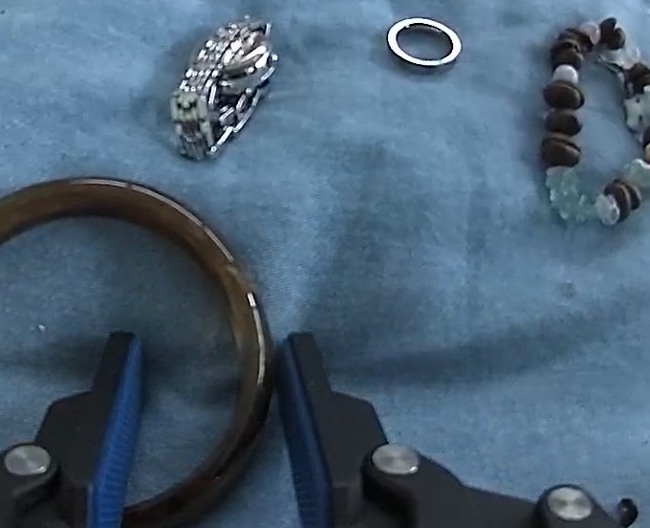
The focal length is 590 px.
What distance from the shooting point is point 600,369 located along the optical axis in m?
0.12

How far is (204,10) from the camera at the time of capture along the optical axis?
14.9 cm

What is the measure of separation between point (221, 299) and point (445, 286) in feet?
0.16

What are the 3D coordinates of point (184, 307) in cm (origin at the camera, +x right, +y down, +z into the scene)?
(-2.7, 0.9, 11.2)

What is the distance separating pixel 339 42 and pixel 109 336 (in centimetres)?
9.9

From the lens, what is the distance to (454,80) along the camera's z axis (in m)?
0.15

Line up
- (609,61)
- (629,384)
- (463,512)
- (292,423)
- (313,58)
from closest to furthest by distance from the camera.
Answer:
(463,512) → (292,423) → (629,384) → (313,58) → (609,61)

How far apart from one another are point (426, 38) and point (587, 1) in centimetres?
7.6

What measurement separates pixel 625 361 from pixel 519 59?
0.300 feet

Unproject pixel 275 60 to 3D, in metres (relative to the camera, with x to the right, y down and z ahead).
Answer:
(-0.012, -0.052, 0.145)

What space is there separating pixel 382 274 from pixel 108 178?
0.06 metres

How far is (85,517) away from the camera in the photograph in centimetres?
6.8

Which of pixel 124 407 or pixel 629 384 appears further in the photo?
pixel 629 384

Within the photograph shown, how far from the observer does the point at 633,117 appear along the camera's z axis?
0.16 m

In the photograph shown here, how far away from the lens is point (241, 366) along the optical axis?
0.11 m

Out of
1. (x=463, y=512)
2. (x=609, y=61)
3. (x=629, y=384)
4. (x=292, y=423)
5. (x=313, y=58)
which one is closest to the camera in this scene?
(x=463, y=512)

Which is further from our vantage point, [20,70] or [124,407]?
[20,70]

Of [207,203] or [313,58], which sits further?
[313,58]

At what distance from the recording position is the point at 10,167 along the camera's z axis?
114 mm

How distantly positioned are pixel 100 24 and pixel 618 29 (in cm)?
16.3

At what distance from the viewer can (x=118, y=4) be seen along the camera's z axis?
0.14 meters

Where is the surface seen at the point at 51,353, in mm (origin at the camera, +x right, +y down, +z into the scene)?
(-52, 18, 103)

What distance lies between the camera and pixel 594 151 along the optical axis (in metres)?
0.15
